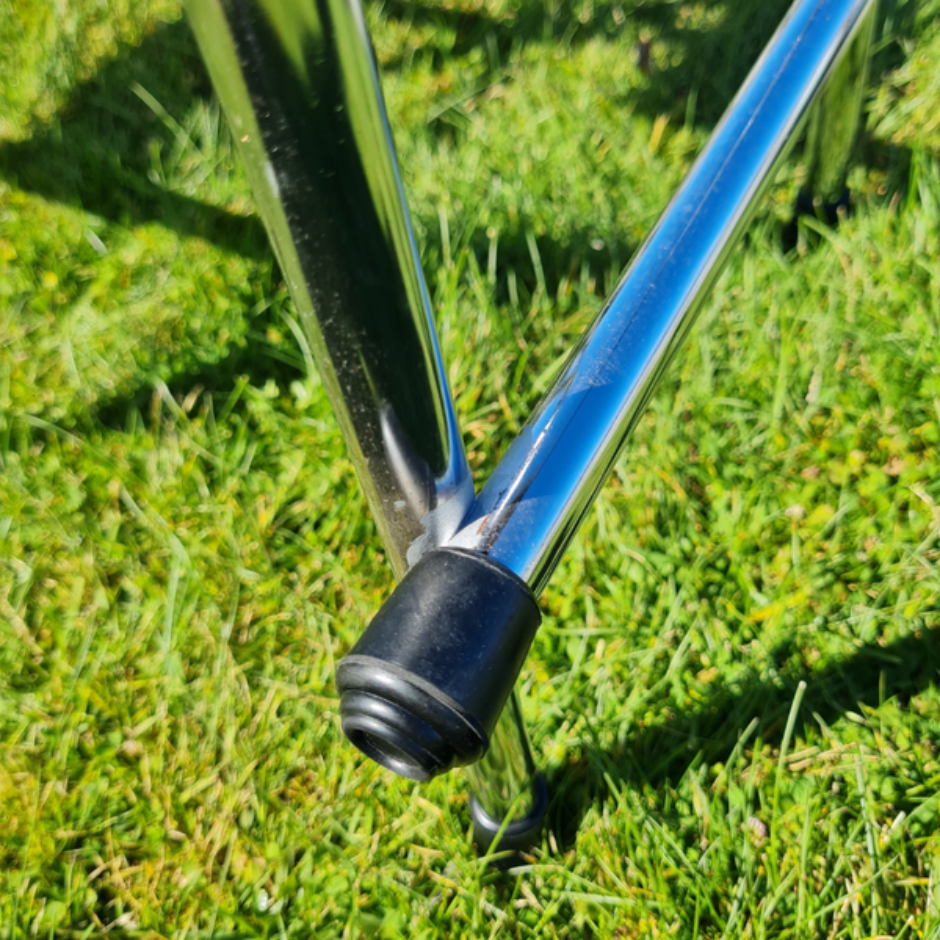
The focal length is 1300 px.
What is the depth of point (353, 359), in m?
0.22
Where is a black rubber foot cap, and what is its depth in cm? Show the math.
Position in the image: (437, 665)
Edge pixels: (381, 763), (495, 563)
Size in the image = √((495 - 381)² + (763 - 563)²) = 230 px
Physical size ≈ 3.7 cm
Depth = focal length × physical size / size in the image = 1300 × 3.7 / 230 = 20.9 cm
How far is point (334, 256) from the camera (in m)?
0.20
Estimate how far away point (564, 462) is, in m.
0.22
